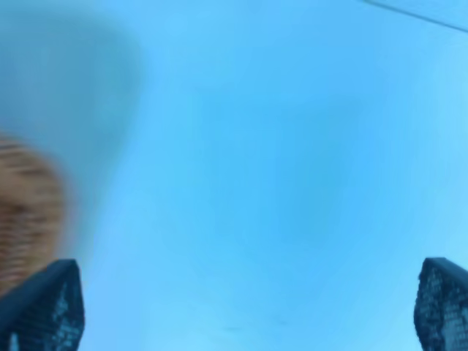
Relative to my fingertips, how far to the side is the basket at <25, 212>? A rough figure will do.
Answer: Just about 13 cm to the left.
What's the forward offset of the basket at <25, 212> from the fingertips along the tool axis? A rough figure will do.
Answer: 16 cm along the approach axis.
